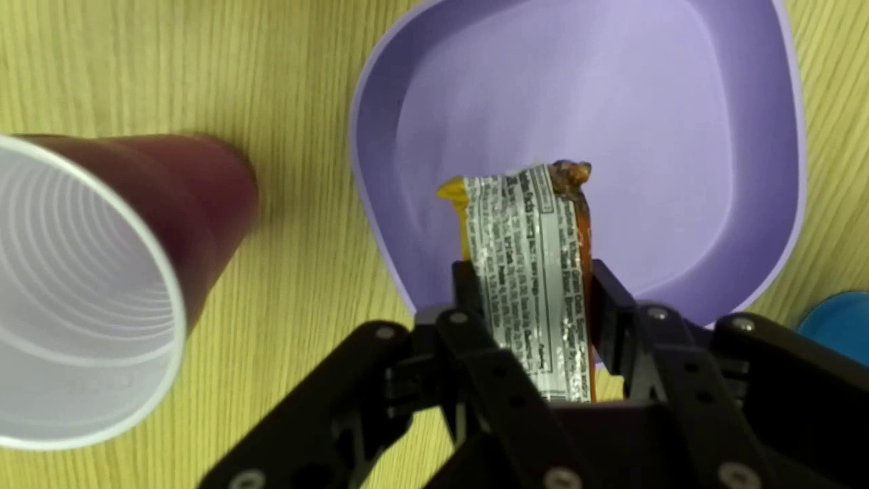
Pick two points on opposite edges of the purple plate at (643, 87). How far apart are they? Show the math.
Actual span: about 19.2 cm
Edges: (352, 162), (805, 162)
Span in pixels = 805 - 352 = 453 px
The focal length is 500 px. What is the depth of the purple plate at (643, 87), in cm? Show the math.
Depth = focal length * actual span / span in pixels = 500 * 19.2 / 453 = 21.2 cm
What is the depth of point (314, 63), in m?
0.222
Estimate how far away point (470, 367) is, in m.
0.096
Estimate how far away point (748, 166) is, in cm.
23.4
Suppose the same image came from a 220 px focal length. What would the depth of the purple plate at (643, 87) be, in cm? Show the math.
Depth = focal length * actual span / span in pixels = 220 * 19.2 / 453 = 9.3 cm
